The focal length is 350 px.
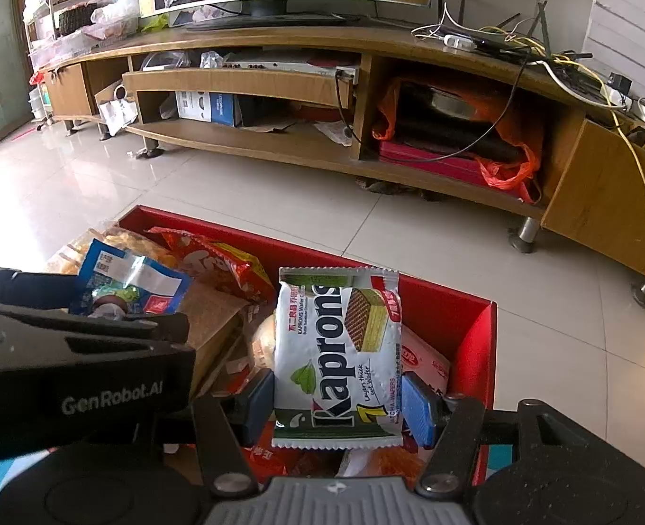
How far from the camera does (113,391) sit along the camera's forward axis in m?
0.063

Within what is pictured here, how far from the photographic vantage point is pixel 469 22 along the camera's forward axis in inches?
27.36

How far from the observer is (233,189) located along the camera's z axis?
856 millimetres

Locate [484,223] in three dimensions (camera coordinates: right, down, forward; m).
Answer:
(0.384, -0.100, 0.781)

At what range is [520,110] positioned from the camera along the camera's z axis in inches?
24.01

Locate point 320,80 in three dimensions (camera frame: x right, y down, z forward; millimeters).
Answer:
(-6, -330, 583)

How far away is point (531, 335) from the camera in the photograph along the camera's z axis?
0.557 m

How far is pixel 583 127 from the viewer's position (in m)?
0.433

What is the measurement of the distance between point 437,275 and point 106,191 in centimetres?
92.4

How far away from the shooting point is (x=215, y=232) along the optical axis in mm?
242

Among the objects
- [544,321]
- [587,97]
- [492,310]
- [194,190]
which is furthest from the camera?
[194,190]

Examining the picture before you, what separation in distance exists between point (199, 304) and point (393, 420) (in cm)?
14.3

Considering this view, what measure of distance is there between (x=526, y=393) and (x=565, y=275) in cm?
34.9

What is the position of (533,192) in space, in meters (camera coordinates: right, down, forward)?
(0.429, -0.152, 0.623)

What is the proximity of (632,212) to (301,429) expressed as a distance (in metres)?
0.677

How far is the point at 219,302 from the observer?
225 mm

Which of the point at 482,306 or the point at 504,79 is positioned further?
the point at 504,79

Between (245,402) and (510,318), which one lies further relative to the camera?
(510,318)

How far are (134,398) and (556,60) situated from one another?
2.713ft

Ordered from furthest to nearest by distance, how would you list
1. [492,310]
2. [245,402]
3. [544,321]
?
[544,321] > [492,310] > [245,402]

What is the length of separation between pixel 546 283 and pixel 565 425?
28.49 inches

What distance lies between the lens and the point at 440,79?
598 mm

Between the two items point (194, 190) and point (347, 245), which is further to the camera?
point (194, 190)
